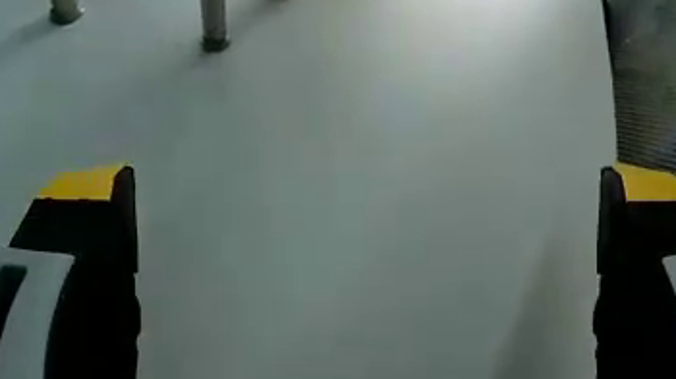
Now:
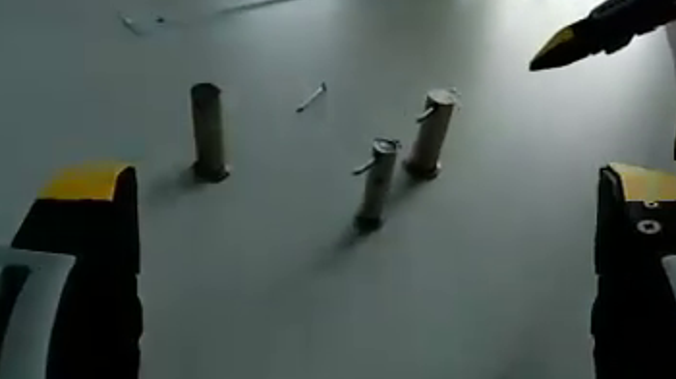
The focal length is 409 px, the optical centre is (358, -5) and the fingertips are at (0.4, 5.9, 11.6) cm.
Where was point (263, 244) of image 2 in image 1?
[107, 72]
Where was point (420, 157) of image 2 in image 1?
out of view
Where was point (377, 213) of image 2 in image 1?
[221, 28]
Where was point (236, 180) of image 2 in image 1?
[88, 18]
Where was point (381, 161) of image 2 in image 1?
out of view
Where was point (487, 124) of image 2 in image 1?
out of view
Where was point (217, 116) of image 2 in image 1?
out of view
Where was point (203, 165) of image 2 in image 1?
[58, 10]
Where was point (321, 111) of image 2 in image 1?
out of view
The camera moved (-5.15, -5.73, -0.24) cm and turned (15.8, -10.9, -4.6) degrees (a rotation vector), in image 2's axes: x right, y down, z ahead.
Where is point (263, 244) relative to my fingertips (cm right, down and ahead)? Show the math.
Same point in image 1: (107, 72)
Lens distortion: too large to triangulate
Depth: about 19.7 cm
Right of the camera: about -5.4 cm
Down from the camera: about 14.1 cm
From the fingertips = (right, down, depth) - fingertips = (-5.4, 14.1, 19.7) - (0.4, 5.9, 11.6) = (-5.8, 8.2, 8.1) cm
Between the fingers? no
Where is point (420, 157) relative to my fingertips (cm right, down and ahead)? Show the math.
Same point in image 1: out of view, so can't triangulate
Depth: about 27.4 cm
Right of the camera: about 4.4 cm
Down from the camera: about 11.6 cm
From the fingertips = (right, down, depth) - fingertips = (4.4, 11.6, 27.4) - (0.4, 5.9, 11.6) = (4.0, 5.7, 15.8) cm
Between the fingers? no
